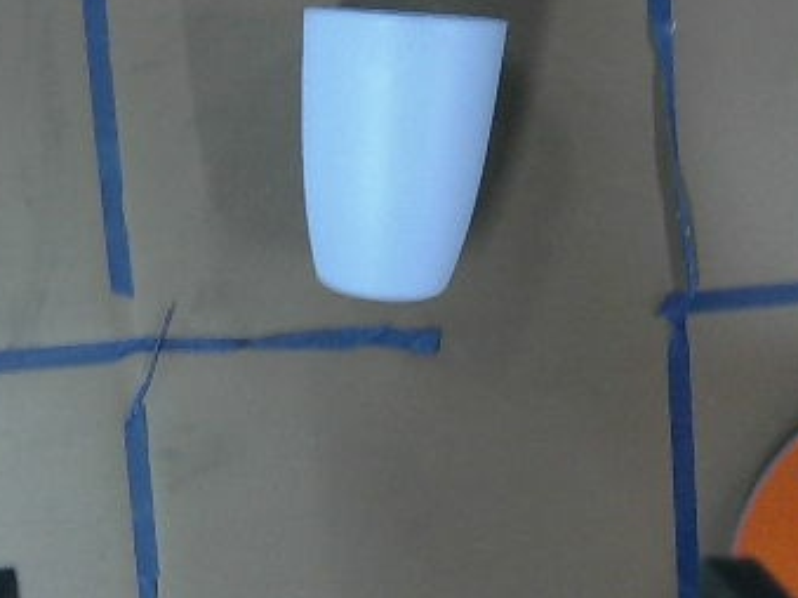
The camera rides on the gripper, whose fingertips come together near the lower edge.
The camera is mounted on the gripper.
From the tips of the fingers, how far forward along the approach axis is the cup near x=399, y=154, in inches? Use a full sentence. Moving straight along its axis, the tool tip reaches the level of the cup near x=399, y=154 after 9.6 inches.
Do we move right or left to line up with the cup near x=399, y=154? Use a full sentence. From the hand's current position, the cup near x=399, y=154 is to the right.
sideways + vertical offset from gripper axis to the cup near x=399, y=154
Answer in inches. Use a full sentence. Aligning the claw with the cup near x=399, y=154 in gripper coordinates takes 1.3 inches to the right and 1.8 inches up.
